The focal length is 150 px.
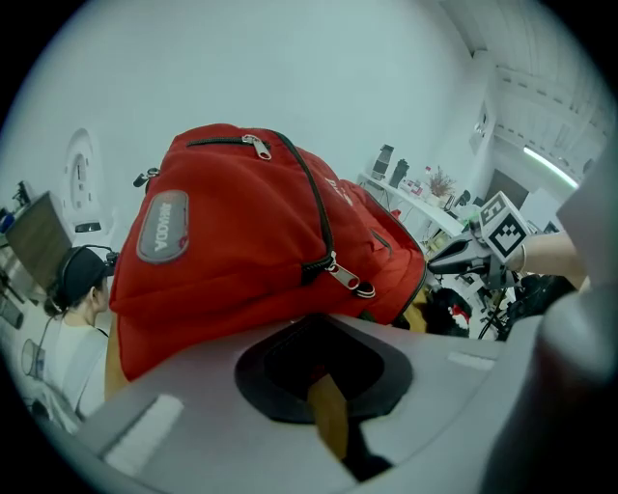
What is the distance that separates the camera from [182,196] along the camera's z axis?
0.07 meters

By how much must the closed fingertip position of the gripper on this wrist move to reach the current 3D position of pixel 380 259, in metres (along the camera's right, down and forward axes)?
(0.108, -0.032, 0.120)

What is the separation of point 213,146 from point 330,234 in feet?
0.47

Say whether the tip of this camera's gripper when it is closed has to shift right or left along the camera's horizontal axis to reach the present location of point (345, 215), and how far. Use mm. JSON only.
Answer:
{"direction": "right", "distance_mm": 31}

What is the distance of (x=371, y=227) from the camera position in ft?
1.09

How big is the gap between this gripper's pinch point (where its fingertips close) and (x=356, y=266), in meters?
0.06

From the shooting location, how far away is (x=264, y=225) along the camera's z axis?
0.285 feet

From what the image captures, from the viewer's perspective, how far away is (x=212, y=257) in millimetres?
63

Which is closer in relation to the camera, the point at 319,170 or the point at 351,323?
the point at 351,323

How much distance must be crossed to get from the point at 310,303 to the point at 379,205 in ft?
1.11

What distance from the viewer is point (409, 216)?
150.9 cm

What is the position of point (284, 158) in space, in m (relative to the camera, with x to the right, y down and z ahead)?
(-0.031, -0.098, 0.147)

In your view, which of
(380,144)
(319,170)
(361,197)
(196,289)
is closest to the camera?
(196,289)

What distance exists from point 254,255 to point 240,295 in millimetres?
23

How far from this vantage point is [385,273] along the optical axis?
0.700 ft

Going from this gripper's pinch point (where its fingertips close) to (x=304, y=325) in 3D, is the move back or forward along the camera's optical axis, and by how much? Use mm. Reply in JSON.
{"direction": "back", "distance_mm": 19}

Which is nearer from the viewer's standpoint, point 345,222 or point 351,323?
point 351,323

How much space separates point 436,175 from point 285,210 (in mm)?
1234

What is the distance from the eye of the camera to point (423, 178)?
764 mm

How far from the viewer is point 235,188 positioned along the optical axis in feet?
0.27

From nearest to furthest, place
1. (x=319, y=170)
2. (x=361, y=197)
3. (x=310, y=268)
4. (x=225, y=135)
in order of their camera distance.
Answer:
(x=310, y=268), (x=225, y=135), (x=319, y=170), (x=361, y=197)

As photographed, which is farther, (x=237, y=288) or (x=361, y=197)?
(x=361, y=197)

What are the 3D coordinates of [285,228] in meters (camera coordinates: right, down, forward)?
(-0.018, -0.012, 0.095)

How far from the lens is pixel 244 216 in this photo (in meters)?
0.08

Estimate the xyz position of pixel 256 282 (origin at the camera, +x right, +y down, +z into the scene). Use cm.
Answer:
(-3.0, 2.0, 7.5)

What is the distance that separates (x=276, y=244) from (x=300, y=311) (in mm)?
53

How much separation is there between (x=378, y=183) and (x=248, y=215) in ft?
3.33
